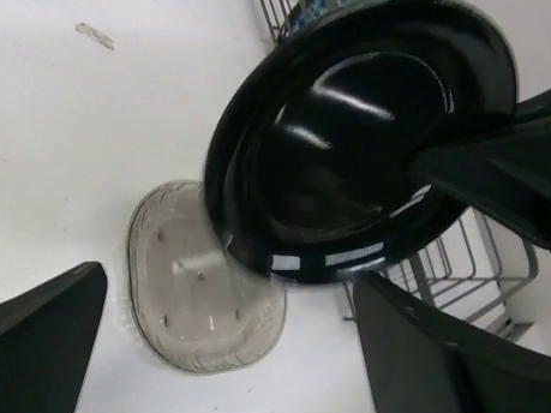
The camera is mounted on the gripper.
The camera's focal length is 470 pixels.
Query: Which is farther out, the surface at <264, 355> or the surface at <365, 19>?
Result: The surface at <264, 355>.
Query: In this image, which is closer: the grey-beige plate at <192, 328> or the surface at <243, 143>?
Result: The surface at <243, 143>.
Query: Determine the distance from the surface at <247, 348> to the surface at <264, 355>.
Result: 1.7 cm.
Query: What distance is the surface at <60, 203> from the camera at?
Result: 30.2 cm.
Query: Find the distance between the surface at <463, 270> and the camera.
Result: 66.1 cm.
